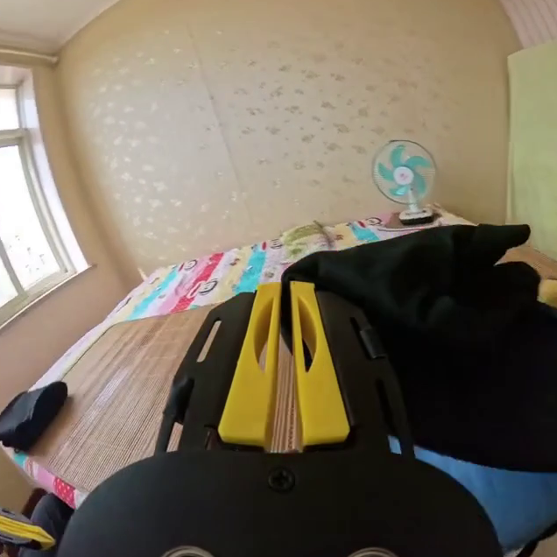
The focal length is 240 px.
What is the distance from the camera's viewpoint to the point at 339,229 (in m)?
1.560

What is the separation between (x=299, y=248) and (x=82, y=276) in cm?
172.1

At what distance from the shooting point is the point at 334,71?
49.28 inches

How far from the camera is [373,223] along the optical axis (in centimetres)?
148.8

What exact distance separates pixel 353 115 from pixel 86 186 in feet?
7.375

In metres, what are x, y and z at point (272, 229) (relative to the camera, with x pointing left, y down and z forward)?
(0.041, -0.341, 1.711)

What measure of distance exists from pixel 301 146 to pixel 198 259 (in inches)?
43.54

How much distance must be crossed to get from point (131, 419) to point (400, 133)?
1983 millimetres

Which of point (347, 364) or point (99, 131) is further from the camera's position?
point (99, 131)

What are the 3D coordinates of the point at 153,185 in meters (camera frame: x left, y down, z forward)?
(0.957, -0.721, 1.684)

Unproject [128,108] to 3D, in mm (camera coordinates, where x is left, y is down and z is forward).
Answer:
(1174, -1343, 1457)

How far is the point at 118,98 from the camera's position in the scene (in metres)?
1.425

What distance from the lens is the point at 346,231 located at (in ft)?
4.886

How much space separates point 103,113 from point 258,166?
146.6 centimetres

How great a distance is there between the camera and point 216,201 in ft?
5.517

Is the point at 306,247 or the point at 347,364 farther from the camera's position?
the point at 306,247

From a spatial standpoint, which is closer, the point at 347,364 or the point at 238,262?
the point at 347,364

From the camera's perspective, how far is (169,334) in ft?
3.135

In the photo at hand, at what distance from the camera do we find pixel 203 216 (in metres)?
1.734

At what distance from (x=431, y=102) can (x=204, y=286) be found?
1893 mm

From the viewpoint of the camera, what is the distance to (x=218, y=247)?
5.953ft
